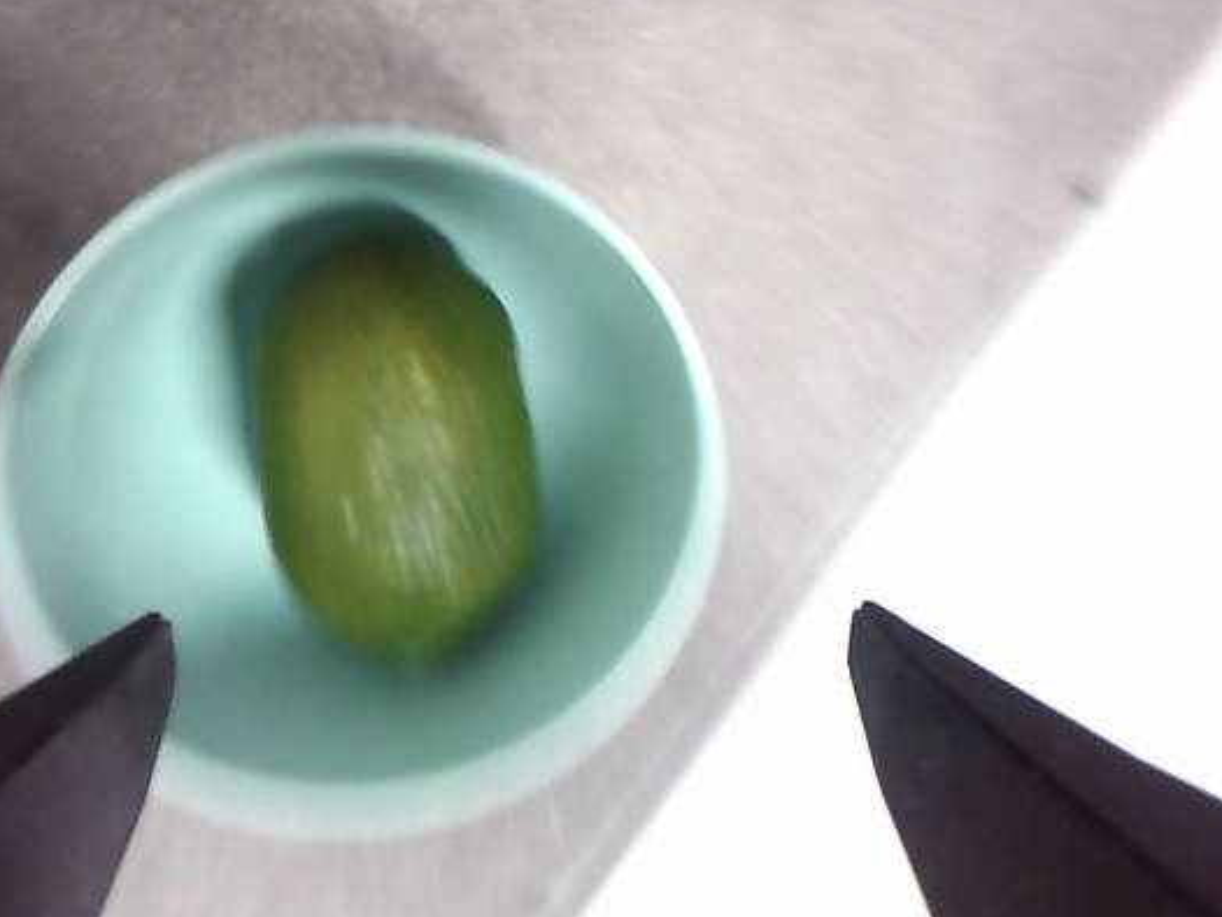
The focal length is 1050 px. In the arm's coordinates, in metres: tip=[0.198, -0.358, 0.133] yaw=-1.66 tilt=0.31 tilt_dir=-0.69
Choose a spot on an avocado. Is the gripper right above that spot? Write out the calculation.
Avocado: at (396, 438)
Going straight down, the gripper lands at: (457, 511)
Offset right in the image ≈ -0.010 m
Offset up in the image ≈ 0.014 m
Image right, in the arm's axes = (cos(yaw), sin(yaw)) = (cos(-1.66), sin(-1.66)) = (-0.089, -0.996)
Image up, in the arm's axes = (-sin(yaw), cos(yaw)) = (0.996, -0.089)
Move = offset right × image right + offset up × image up = -0.010 × (-0.089, -0.996) + 0.014 × (0.996, -0.089) = (0.015, 0.009) m
Goal = tip + move = (0.198, -0.358) + (0.015, 0.009) = (0.213, -0.349) m
Distance to move = √(0.015² + 0.009²) = 0.017 m
Lined up (within 0.02 m)? 0.017 < 0.02, so yes
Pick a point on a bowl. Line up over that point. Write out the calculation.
Bowl: at (117, 468)
Going straight down, the gripper lands at: (457, 511)
Offset right in the image ≈ -0.062 m
Offset up in the image ≈ 0.006 m
Image right, in the arm's axes = (cos(yaw), sin(yaw)) = (cos(-1.66), sin(-1.66)) = (-0.089, -0.996)
Image up, in the arm's axes = (-sin(yaw), cos(yaw)) = (0.996, -0.089)
Move = offset right × image right + offset up × image up = -0.062 × (-0.089, -0.996) + 0.006 × (0.996, -0.089) = (0.011, 0.061) m
Goal = tip + move = (0.198, -0.358) + (0.011, 0.061) = (0.209, -0.297) m
Distance to move = √(0.011² + 0.061²) = 0.062 m
Lined up before moving (within 0.02 m)? 0.062 ≥ 0.02, so no
